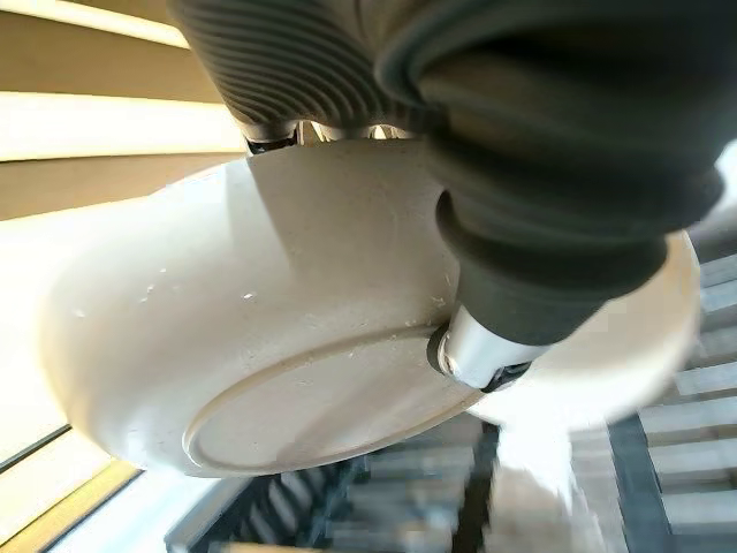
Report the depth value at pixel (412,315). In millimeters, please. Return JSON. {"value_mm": 96}
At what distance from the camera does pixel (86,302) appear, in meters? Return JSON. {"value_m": 0.097}
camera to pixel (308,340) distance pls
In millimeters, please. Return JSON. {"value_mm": 94}
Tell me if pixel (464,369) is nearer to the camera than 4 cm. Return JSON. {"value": false}
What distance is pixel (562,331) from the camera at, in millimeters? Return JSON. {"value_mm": 78}
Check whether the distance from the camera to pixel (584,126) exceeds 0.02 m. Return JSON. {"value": true}
